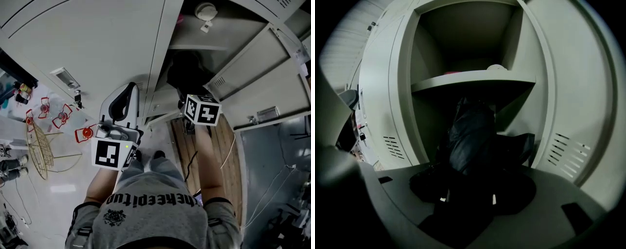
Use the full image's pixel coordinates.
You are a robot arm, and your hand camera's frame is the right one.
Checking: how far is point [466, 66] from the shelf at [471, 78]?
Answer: It's about 41.5 cm.
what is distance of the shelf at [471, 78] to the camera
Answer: The depth is 12.6 cm.
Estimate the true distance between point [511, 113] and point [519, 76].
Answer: roughly 16.5 cm
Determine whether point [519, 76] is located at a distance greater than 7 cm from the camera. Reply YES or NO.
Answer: YES
